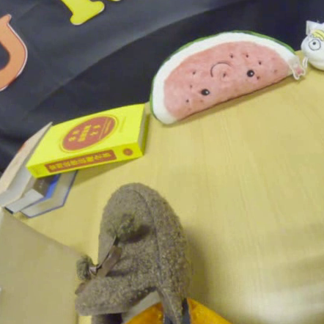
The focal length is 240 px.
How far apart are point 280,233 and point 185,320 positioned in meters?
0.150

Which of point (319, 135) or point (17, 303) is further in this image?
point (319, 135)

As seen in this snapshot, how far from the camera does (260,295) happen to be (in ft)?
0.540

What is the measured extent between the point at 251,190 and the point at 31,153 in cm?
52.9

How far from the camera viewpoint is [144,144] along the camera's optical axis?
46.4cm

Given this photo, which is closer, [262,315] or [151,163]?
[262,315]

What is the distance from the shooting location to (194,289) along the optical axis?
20.2cm

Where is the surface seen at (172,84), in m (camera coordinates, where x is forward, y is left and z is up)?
(0.410, -0.016, 0.163)

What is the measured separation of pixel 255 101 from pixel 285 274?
332 millimetres

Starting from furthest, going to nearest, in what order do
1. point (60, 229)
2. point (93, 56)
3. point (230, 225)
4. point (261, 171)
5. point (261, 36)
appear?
1. point (93, 56)
2. point (60, 229)
3. point (261, 36)
4. point (261, 171)
5. point (230, 225)

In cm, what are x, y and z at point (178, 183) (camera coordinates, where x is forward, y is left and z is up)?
(33.2, -2.3, -3.5)

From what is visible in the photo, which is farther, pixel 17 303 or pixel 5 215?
pixel 5 215

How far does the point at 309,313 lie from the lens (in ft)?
0.413

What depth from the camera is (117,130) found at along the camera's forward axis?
46.5 cm

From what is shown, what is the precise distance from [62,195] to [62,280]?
26.0cm

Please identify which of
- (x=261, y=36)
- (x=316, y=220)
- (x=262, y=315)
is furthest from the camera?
(x=261, y=36)

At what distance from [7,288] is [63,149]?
333 mm

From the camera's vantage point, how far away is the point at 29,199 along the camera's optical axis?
0.498 m

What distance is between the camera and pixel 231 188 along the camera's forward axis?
27.6 cm

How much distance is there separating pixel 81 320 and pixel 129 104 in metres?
0.694

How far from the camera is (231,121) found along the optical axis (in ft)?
1.239

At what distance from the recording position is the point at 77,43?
614 mm

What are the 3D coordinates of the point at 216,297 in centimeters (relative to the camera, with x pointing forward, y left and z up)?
(18.4, -4.9, -14.6)
